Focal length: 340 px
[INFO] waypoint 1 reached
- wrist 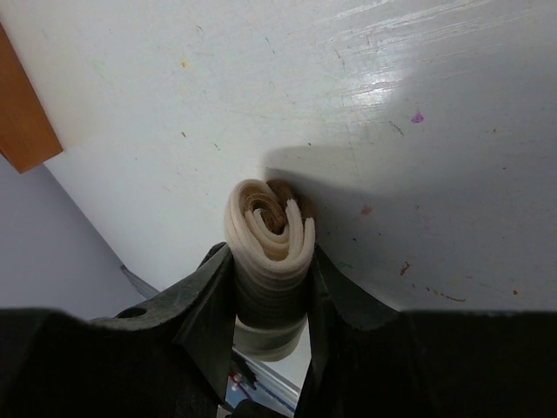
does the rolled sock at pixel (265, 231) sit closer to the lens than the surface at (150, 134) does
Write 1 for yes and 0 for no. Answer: 1
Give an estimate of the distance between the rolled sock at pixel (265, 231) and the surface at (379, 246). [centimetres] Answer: Close to 4.3 centimetres.
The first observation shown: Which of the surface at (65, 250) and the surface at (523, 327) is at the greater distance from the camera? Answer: My answer is the surface at (65, 250).
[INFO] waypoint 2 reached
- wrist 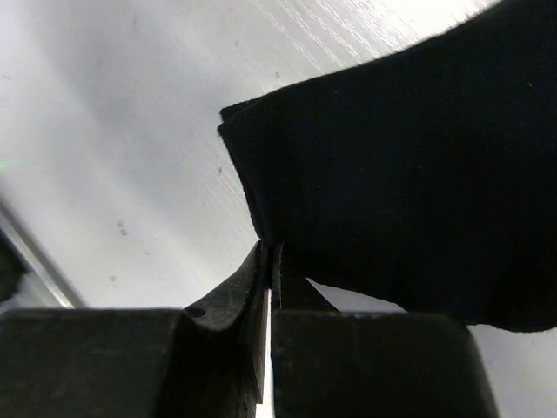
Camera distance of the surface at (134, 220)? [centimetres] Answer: 19.5 centimetres.
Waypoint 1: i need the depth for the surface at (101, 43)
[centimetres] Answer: The depth is 17.2 centimetres.
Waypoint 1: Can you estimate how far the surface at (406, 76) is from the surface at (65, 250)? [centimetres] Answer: About 69.6 centimetres, straight-line.
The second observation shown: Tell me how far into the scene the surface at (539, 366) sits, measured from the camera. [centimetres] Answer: About 12.4 centimetres.
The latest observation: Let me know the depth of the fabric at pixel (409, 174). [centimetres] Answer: About 11.7 centimetres from the camera.
